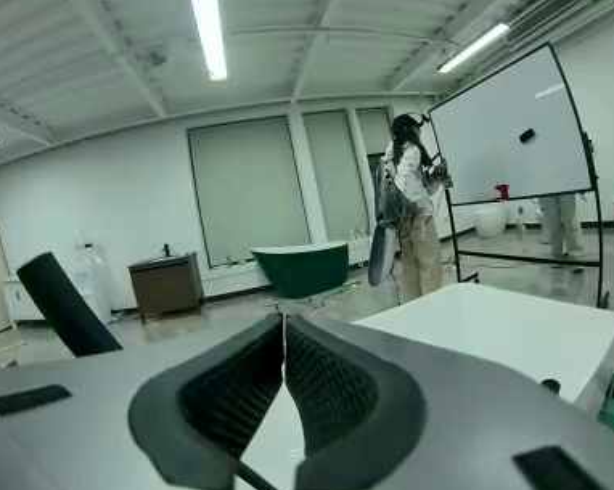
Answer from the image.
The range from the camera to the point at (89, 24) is 1.24m.
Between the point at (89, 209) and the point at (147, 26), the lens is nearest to the point at (147, 26).
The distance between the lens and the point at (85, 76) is 2.12m.
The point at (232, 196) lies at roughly 4.25m from the camera.
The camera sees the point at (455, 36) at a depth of 2.70m.
